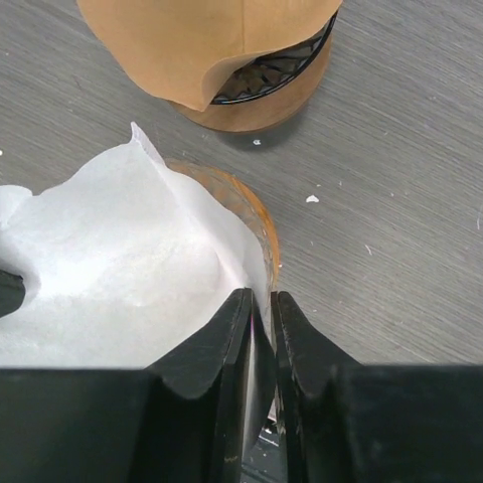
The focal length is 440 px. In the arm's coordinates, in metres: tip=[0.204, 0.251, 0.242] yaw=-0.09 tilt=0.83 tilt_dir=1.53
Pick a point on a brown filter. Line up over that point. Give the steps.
Brown filter: pixel (179, 42)
Where the gripper would land: (276, 255)
Error right in the image ≈ -0.028 m
Error up in the image ≈ 0.091 m
Image right, in the arm's axes = (cos(yaw), sin(yaw)) = (cos(-0.09), sin(-0.09)) = (0.996, -0.090)
Image up, in the arm's axes = (-sin(yaw), cos(yaw)) = (0.090, 0.996)
Move = error right × image right + error up × image up = -0.028 × (0.996, -0.090) + 0.091 × (0.090, 0.996) = (-0.020, 0.093) m
Target = tip + move = (0.204, 0.251) + (-0.020, 0.093) = (0.184, 0.344) m
Length of the move = √((-0.020)² + 0.093²) = 0.095 m
Already lined up (within 0.02 m)? 0.095 ≥ 0.02, so no
